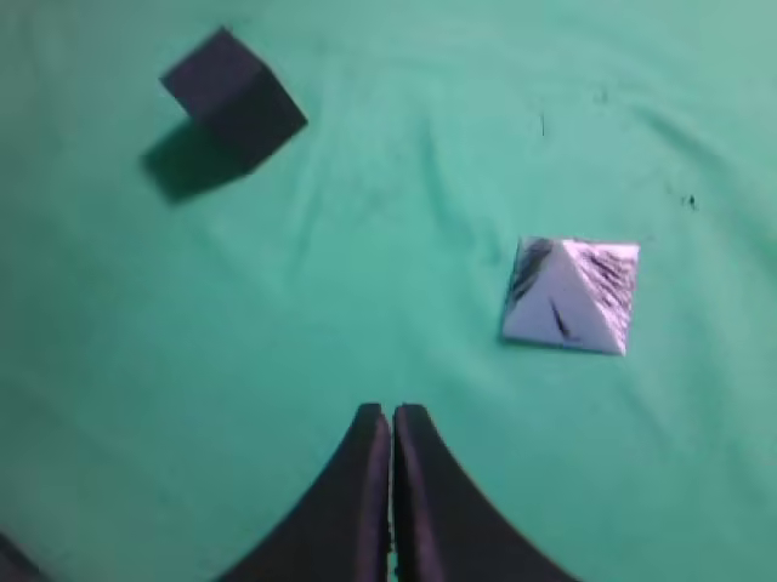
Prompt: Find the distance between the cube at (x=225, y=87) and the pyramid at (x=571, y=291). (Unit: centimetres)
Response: Close to 23.5 cm.

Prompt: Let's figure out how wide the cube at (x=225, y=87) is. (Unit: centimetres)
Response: 5.2 cm wide.

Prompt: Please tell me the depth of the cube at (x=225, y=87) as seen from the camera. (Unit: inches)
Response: It's roughly 14.2 in from the lens.

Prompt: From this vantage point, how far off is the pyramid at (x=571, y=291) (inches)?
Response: Somewhere near 11.1 in.

